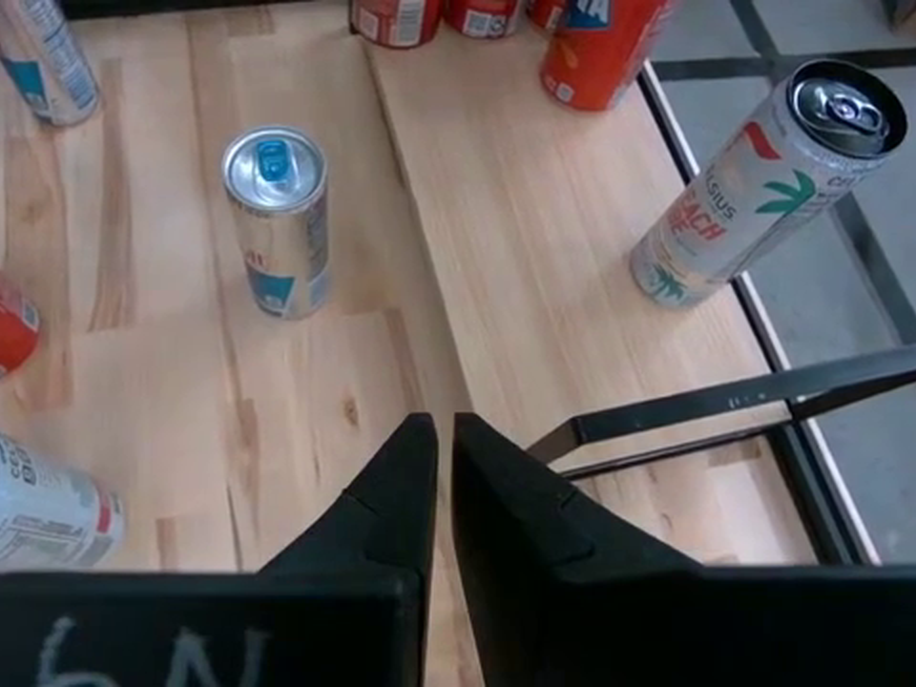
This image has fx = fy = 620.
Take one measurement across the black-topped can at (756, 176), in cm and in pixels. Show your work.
Real size ≈ 5.2 cm
Edge pixels: (729, 142), (796, 226)
Size in pixels = √((796 − 729)² + (226 − 142)²) = 107 px
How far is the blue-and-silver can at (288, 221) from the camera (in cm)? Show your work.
Real size ≈ 4.7 cm
Edge pixels: (236, 223), (326, 221)
Size in pixels = √((326 − 236)² + (223 − 221)²) = 90 px
Depth = focal length × real size ÷ size in pixels = 620 × 4.7 ÷ 90 = 32.4 cm
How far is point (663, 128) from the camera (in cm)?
49.0
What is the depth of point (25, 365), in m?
0.395
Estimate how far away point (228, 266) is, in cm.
43.4
